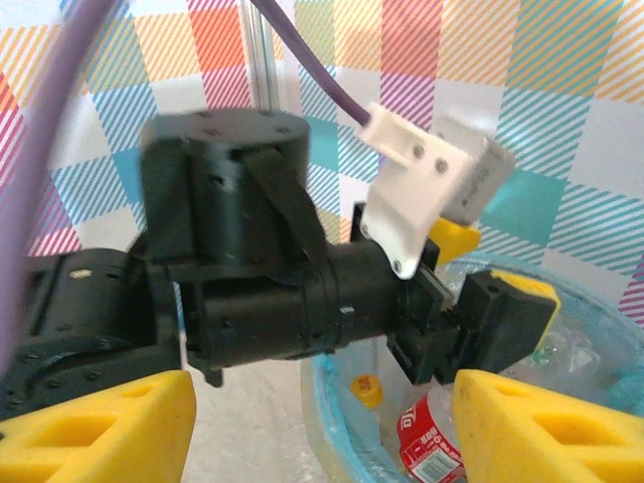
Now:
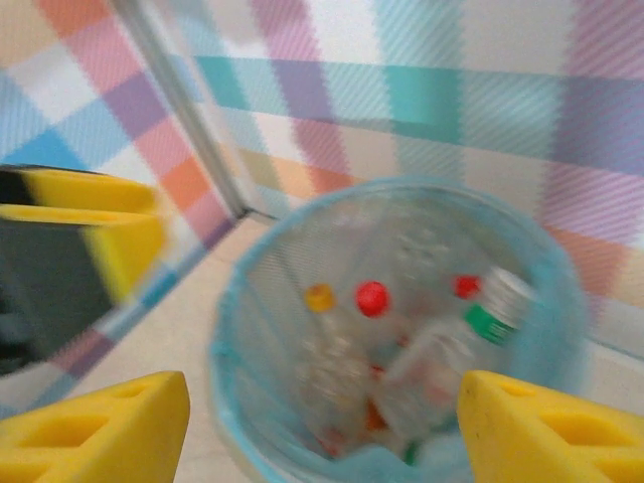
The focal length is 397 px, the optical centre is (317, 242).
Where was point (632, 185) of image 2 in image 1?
out of view
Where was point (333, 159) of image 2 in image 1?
hidden
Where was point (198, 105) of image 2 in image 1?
hidden
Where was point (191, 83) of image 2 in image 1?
hidden
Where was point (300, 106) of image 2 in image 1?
hidden
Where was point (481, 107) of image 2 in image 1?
[581, 218]
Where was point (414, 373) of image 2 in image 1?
hidden
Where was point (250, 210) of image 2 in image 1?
hidden
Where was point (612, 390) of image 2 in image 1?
out of view
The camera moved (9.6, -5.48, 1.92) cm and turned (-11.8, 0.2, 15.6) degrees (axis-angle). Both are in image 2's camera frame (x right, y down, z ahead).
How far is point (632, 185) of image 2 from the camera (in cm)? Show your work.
In image 1: out of view, so can't triangulate
Depth: about 35.3 cm
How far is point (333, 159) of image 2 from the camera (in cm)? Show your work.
In image 1: hidden, so can't triangulate
Depth: about 59.4 cm
